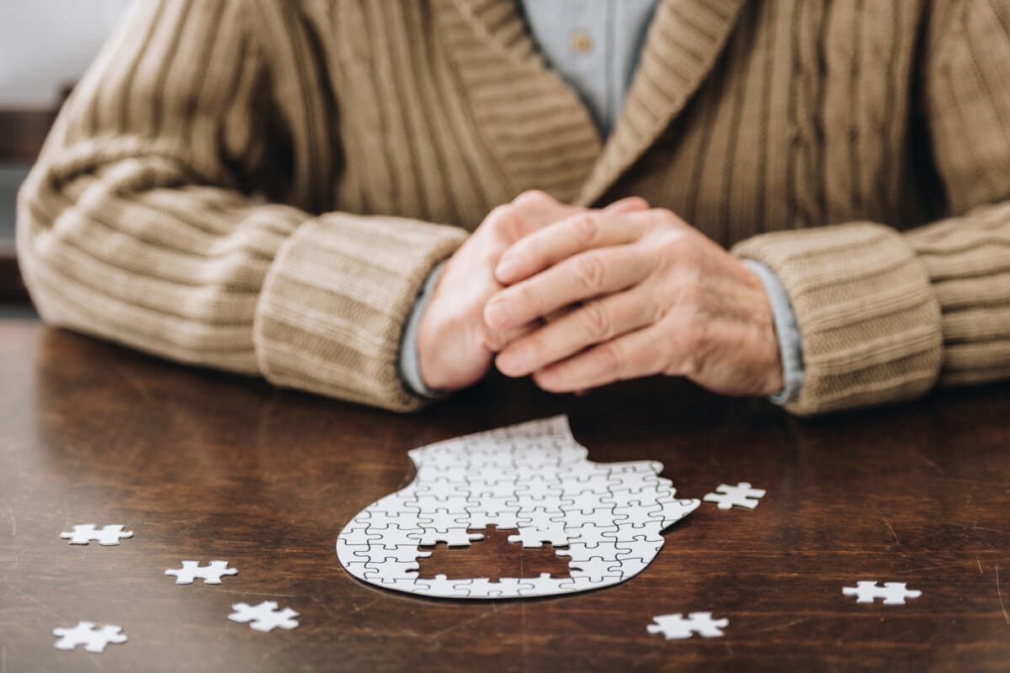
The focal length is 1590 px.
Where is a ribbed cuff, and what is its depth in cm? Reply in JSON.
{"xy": [345, 304], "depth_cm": 94.4}
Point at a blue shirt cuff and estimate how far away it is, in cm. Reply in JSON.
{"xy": [783, 333], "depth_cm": 91.5}
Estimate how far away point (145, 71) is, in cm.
109.8
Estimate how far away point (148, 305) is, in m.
1.017
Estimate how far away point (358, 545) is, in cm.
75.7
